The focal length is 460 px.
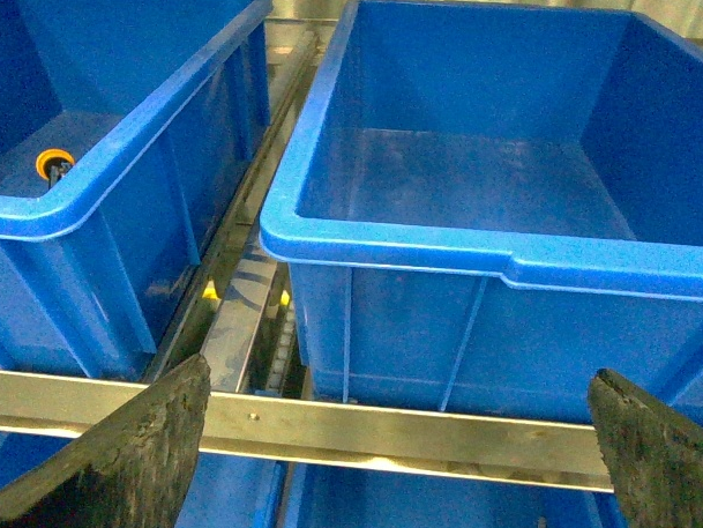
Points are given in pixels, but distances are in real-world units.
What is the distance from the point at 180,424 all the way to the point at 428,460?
0.898 feet

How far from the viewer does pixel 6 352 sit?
1.050 feet

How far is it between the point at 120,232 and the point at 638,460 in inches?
11.22

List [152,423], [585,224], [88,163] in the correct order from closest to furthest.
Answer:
1. [152,423]
2. [88,163]
3. [585,224]

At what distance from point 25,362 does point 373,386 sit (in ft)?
0.82

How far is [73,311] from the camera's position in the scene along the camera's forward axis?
0.923 feet

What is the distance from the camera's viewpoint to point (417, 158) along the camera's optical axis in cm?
62.0

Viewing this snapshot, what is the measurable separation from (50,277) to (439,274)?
0.716ft

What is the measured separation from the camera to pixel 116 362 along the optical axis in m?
0.32

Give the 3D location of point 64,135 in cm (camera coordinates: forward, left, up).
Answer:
(62.2, 38.8, 17.3)

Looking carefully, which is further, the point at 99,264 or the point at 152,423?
the point at 99,264

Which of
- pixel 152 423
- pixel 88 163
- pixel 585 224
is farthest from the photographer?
pixel 585 224

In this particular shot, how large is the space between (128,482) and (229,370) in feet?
0.89

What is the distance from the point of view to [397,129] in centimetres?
67.9

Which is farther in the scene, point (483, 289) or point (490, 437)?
point (490, 437)

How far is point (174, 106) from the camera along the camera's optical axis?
0.33 m

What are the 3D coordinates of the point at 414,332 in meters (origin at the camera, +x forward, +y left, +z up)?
(0.260, -0.036, -0.039)

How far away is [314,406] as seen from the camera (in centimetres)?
29.6

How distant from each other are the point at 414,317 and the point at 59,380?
0.806 feet

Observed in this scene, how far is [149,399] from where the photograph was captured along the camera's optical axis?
81mm

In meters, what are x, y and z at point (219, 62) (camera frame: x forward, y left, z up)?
(0.407, 0.116, 0.177)

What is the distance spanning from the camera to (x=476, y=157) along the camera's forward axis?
62.7cm

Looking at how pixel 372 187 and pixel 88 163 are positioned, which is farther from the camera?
pixel 372 187
